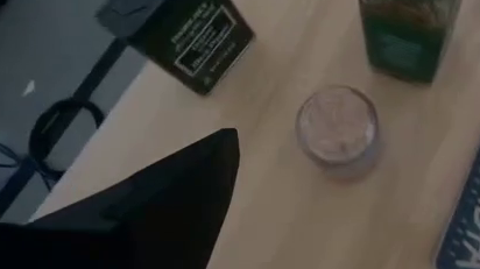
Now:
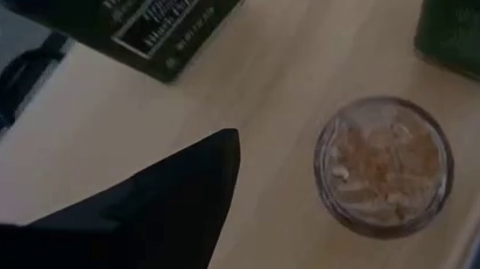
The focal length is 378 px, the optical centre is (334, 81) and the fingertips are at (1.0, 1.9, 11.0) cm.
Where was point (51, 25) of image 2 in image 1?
[145, 52]
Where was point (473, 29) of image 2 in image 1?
[390, 45]
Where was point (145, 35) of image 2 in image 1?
[192, 61]
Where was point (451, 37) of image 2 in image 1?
[382, 53]
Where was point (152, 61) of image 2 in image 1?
[195, 79]
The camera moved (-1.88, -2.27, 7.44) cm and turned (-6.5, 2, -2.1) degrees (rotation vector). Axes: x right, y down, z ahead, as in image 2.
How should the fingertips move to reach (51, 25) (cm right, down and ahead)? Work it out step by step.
Match in image 1: (145, 52)
Lens distortion: small
Without the rotation = (145, 52) rotated by (6.5, -2, 2.1) degrees = (127, 0)
Shift in x = 127 - 51 = 76 px
Pixels from centre = 127 - 334 = -207 px
Depth = (focal length * move right - pixels from centre * move ahead) / shift = (378 * (-1.88) - (-207) * 7.44) / 76 = (-710.64 - (-1540.08)) / 76 = 829.44 / 76 = 10.9 cm
Right of the camera = (x - centre x) * depth / focal length = (51 - 334) * 10.9 / 378 = -8.2 cm
Down from the camera = (y - centre y) * depth / focal length = (25 - 81) * 10.9 / 378 = -1.6 cm
From the fingertips = (right, down, depth) - fingertips = (-8.2, -1.6, 10.9) - (1.0, 1.9, 11.0) = (-9.2, -3.5, -0.1) cm
Between the fingers? no
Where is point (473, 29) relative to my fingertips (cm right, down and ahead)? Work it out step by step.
Match in image 1: (390, 45)
Lens distortion: small
Without the rotation = (390, 45) rotated by (6.5, -2, 2.1) degrees = (379, 3)
Shift in x = 379 - 473 = -94 px
Pixels from centre = 379 - 334 = 45 px
Depth = (focal length * move right - pixels from centre * move ahead) / shift = (378 * (-1.88) - 45 * 7.44) / (-94) = (-710.64 - 334.8) / (-94) = -1045.44 / (-94) = 11.1 cm
Right of the camera = (x - centre x) * depth / focal length = (473 - 334) * 11.1 / 378 = 4.1 cm
Down from the camera = (y - centre y) * depth / focal length = (29 - 81) * 11.1 / 378 = -1.5 cm
From the fingertips = (right, down, depth) - fingertips = (4.1, -1.5, 11.1) - (1.0, 1.9, 11.0) = (3.1, -3.4, 0.1) cm
Between the fingers? no
